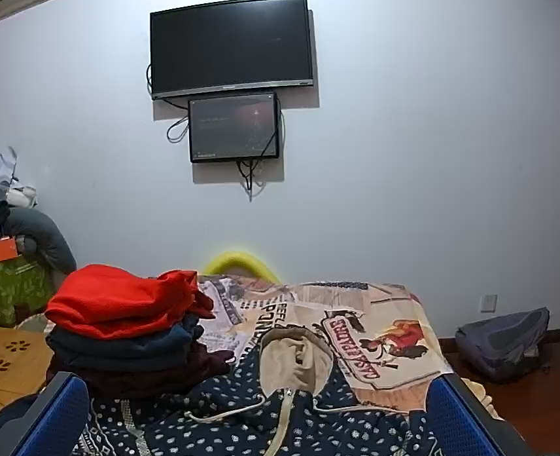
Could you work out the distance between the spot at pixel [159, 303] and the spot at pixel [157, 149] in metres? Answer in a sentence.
The distance separating the spot at pixel [159, 303] and the spot at pixel [157, 149] is roughly 1.40 m.
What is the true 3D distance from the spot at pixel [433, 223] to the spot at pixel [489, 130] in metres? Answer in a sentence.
The segment joining the spot at pixel [433, 223] and the spot at pixel [489, 130] has a length of 0.53 m.
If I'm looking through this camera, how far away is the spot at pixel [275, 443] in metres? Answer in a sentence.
By my estimate, the spot at pixel [275, 443] is 0.50 m from the camera.
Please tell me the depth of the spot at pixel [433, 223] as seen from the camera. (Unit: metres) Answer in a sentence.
From the lens, the spot at pixel [433, 223] is about 1.78 m away.
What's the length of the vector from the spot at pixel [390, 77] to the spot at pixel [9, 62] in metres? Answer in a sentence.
In the real scene, the spot at pixel [390, 77] and the spot at pixel [9, 62] are separated by 2.04 m, point to point.
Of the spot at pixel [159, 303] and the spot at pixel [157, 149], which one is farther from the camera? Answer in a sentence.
For the spot at pixel [157, 149] versus the spot at pixel [159, 303], the deeper object is the spot at pixel [157, 149].
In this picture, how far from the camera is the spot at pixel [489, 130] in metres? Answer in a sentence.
In this image, the depth of the spot at pixel [489, 130] is roughly 1.70 m.
